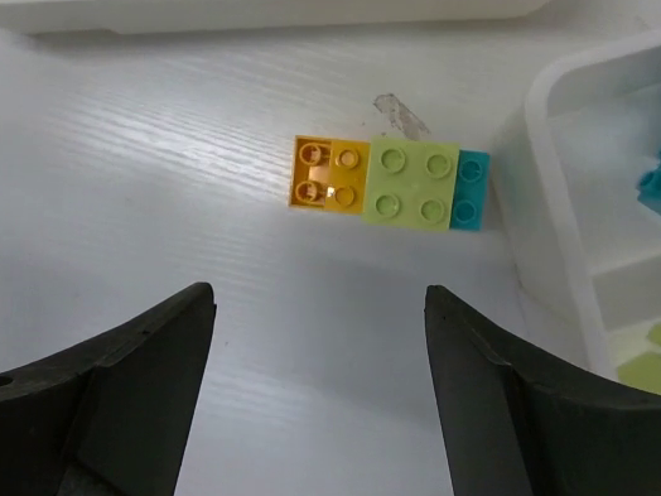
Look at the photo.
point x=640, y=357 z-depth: 23 centimeters
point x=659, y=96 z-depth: 22 centimeters
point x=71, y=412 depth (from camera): 7 centimeters
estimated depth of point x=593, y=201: 23 centimeters
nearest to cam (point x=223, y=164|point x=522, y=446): point x=522, y=446
